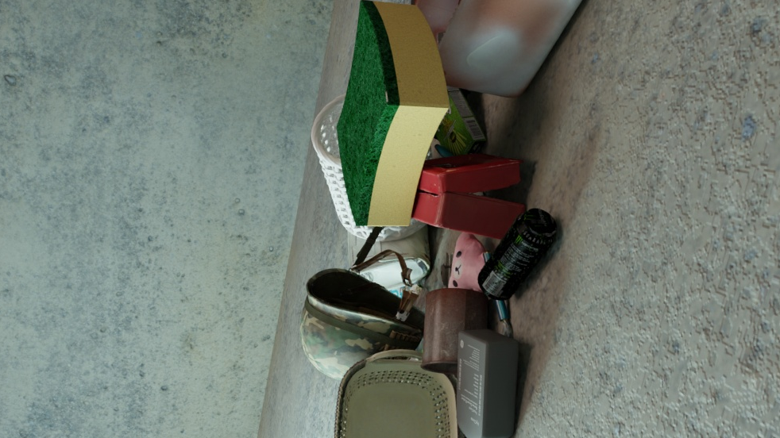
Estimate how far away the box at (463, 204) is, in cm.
99.2
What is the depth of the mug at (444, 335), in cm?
101.6
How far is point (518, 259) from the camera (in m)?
0.867
